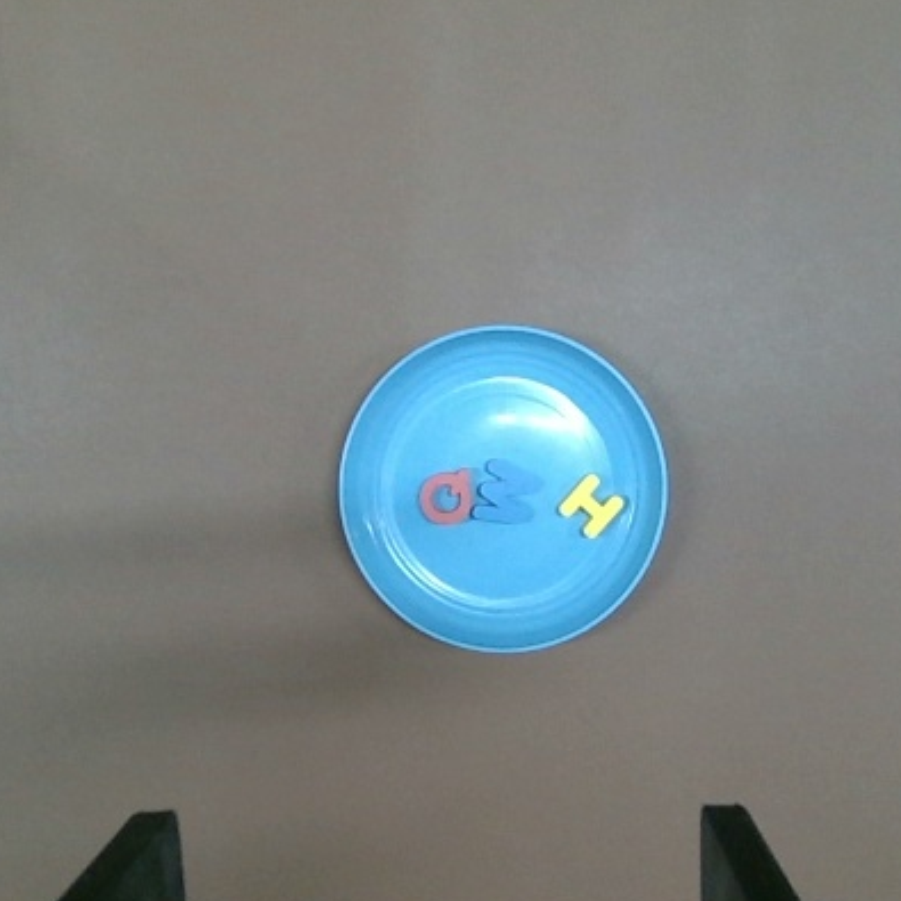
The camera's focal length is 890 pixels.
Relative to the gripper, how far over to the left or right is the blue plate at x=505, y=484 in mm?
right: 16 mm
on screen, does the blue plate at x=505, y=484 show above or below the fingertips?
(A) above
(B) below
A
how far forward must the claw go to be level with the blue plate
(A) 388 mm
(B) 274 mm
A
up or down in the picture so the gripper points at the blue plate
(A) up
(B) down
A
